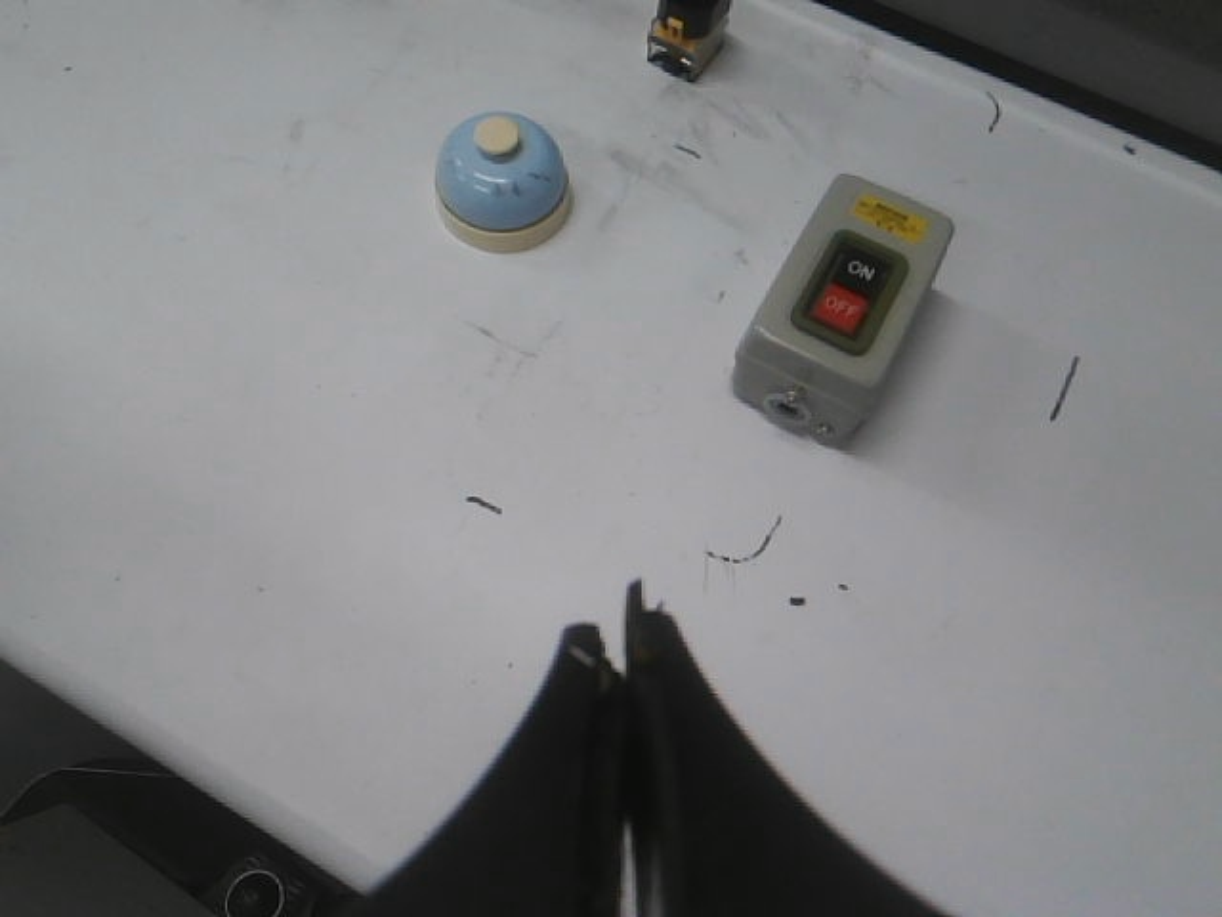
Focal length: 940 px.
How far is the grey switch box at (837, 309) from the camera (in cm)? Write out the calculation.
Physical size ~ 10.8 cm
Edge pixels: (783, 424), (893, 191)
Apparent size = sqrt((893 - 783)**2 + (424 - 191)**2) = 258 px
Depth = focal length * physical size / apparent size = 940 * 10.8 / 258 = 39.3 cm
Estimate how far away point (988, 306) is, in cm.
43.8
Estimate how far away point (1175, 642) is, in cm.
37.2
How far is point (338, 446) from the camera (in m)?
0.387
